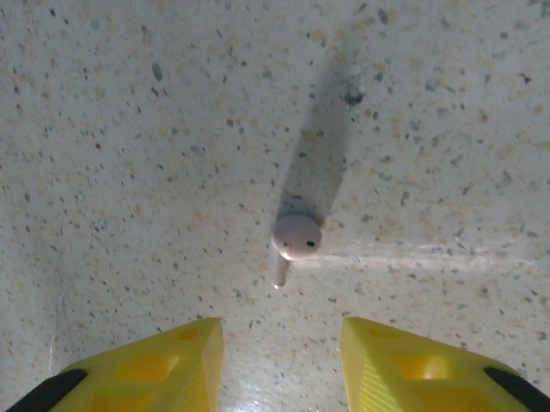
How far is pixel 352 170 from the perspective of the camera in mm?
107

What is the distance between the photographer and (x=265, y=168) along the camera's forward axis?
11.5 centimetres

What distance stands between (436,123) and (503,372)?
6.4cm

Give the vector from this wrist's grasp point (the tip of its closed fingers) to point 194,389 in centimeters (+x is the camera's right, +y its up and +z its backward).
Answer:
(-1.8, -0.1, 2.7)

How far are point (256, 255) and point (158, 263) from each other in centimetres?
4.7

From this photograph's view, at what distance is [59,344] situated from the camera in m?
0.20

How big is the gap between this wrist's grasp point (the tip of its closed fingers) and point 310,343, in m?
0.06

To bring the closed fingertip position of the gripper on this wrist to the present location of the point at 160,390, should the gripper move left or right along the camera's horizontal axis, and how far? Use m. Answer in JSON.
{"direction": "left", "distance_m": 0.021}

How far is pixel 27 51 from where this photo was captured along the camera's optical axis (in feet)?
0.40

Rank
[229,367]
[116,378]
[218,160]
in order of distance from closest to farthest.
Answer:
[116,378] → [218,160] → [229,367]

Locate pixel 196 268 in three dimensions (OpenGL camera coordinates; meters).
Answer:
(-0.034, -0.025, -0.143)

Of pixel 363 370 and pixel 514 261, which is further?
pixel 514 261

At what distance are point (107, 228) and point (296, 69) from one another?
4.18 inches

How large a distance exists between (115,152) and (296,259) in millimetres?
80

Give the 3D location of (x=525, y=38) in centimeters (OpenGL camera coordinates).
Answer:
(6.1, 4.2, -8.1)

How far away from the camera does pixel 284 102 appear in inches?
4.09

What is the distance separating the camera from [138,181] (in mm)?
132

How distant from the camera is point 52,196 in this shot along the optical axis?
5.87 inches

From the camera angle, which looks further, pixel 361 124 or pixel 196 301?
pixel 196 301

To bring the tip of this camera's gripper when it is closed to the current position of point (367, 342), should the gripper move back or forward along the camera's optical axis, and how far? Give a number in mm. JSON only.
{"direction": "back", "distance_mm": 19}

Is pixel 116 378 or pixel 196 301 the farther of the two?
pixel 196 301

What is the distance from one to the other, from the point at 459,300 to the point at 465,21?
86 mm

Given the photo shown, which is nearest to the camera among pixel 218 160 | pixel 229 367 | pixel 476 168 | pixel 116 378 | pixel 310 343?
pixel 116 378

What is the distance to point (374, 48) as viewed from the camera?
0.09m

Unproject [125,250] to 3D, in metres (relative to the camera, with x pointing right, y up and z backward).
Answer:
(-0.068, -0.018, -0.150)

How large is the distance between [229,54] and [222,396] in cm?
16.4

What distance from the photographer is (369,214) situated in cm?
11.1
